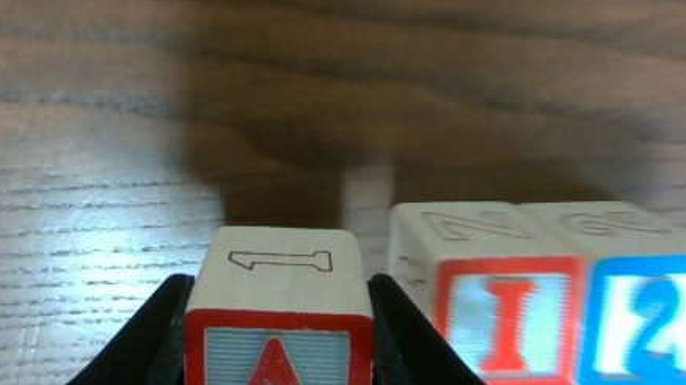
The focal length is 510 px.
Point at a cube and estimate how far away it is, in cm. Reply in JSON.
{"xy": [278, 307], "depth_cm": 7.9}
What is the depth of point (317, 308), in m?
0.079
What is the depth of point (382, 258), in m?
0.126
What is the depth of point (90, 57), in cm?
11.4
